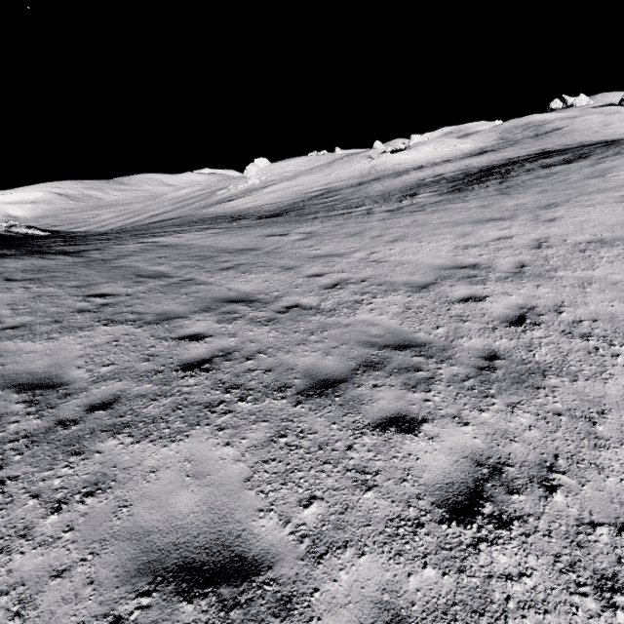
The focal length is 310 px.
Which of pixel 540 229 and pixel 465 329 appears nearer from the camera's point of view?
pixel 465 329

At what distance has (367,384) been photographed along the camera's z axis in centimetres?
450

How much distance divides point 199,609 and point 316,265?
27.4 feet

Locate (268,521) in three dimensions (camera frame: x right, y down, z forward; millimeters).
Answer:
(-392, 1889, 2818)

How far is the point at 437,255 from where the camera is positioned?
30.1 feet

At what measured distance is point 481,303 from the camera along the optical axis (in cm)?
650

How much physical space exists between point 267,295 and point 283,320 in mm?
1593

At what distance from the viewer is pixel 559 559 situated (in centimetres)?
250

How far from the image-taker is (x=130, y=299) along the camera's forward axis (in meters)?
7.97

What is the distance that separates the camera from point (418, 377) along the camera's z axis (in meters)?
4.61

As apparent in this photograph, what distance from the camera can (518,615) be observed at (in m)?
2.21

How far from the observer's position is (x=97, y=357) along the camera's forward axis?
541cm

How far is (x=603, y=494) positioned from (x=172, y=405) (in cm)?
485

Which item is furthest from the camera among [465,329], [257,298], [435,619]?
[257,298]

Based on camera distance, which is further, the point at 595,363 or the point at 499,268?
the point at 499,268

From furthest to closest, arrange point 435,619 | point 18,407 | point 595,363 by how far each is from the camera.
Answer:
point 595,363
point 18,407
point 435,619

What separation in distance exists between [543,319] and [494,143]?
46.4 metres

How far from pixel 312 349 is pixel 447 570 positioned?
348 cm

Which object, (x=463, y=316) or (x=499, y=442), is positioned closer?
(x=499, y=442)

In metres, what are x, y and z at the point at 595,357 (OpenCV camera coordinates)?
(4.36, 0.70, 4.80)

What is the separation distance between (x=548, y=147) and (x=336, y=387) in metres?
34.6

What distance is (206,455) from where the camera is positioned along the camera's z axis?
3449 millimetres

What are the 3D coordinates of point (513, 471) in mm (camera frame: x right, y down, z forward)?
(2059, 1631, 3191)
